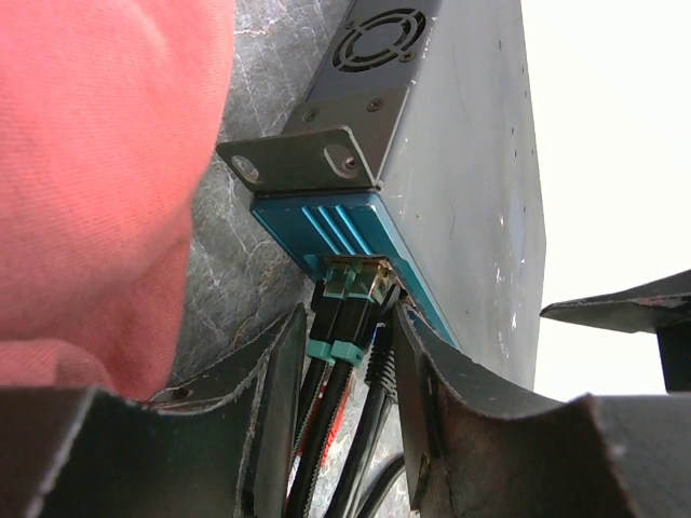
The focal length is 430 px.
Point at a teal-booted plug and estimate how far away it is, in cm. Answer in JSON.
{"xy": [347, 351], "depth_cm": 13.0}
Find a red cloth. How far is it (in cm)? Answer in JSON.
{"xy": [113, 85], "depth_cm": 6.8}
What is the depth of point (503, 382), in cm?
8.3
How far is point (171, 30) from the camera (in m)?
0.084
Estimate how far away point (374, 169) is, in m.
0.115
